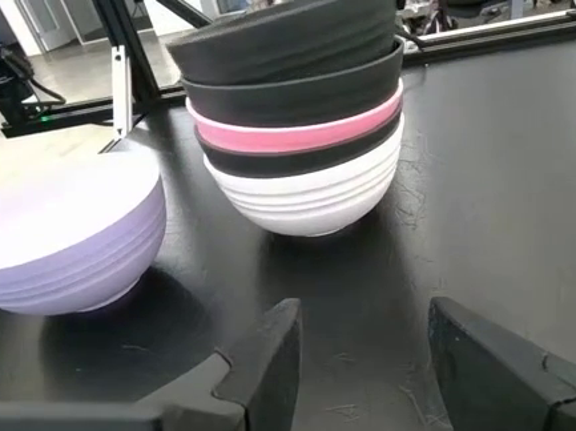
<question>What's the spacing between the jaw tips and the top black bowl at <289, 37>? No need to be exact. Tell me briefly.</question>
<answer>17 cm.</answer>
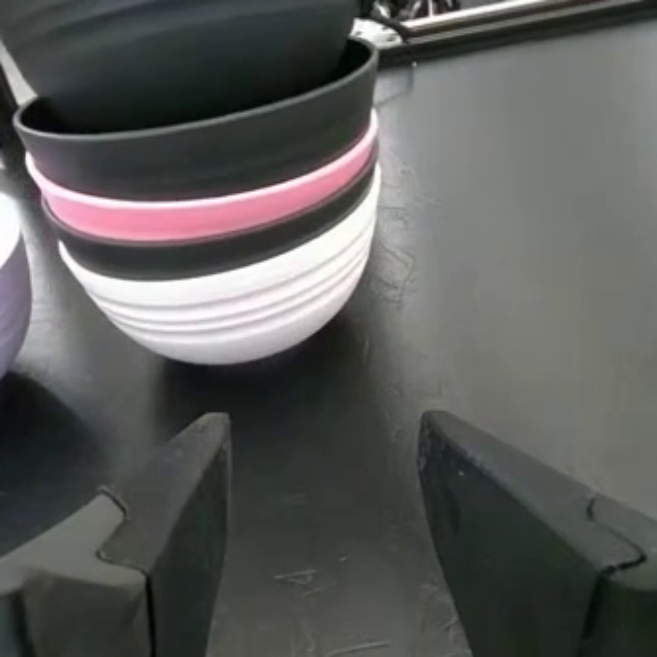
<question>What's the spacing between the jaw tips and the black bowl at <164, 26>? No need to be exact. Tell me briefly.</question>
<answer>16 cm.</answer>
